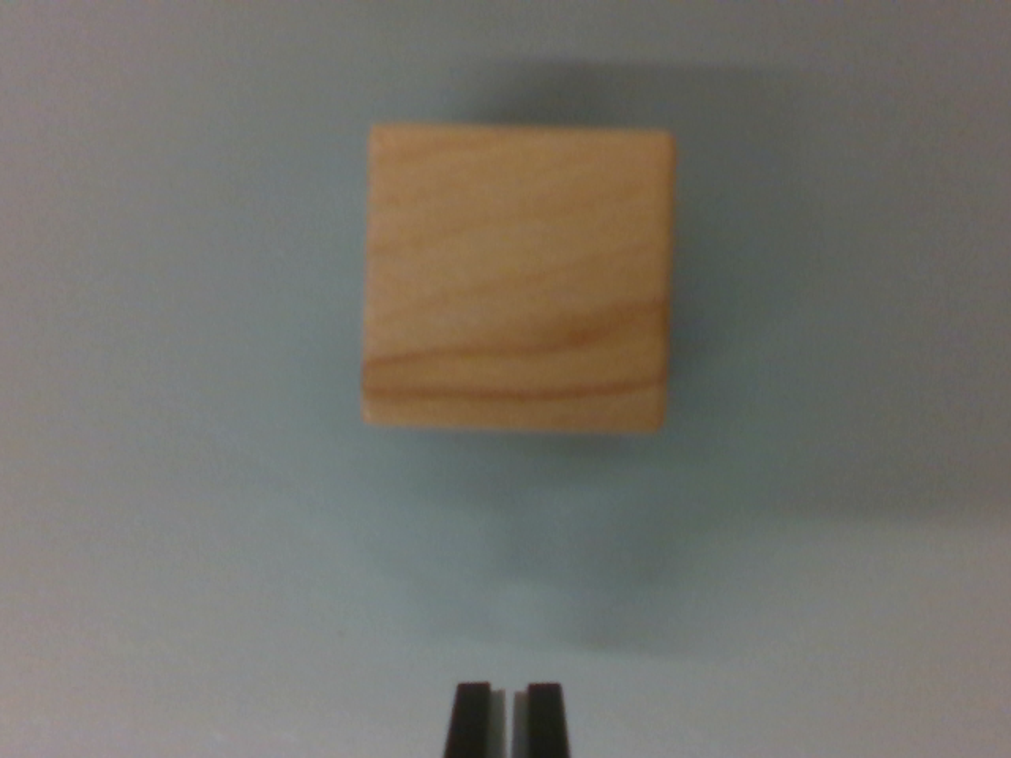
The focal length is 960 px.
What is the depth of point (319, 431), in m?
0.18
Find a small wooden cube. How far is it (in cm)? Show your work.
Position in the image: (522, 245)
Endpoints: (367, 274), (669, 281)
Span in the image = √((669 − 367)² + (281 − 274)²) = 302 px
Actual span ≈ 4.3 cm
Depth = focal length × actual span ÷ span in the image = 960 × 4.3 ÷ 302 = 13.7 cm
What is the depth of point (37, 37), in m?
0.18
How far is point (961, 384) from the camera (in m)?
0.18
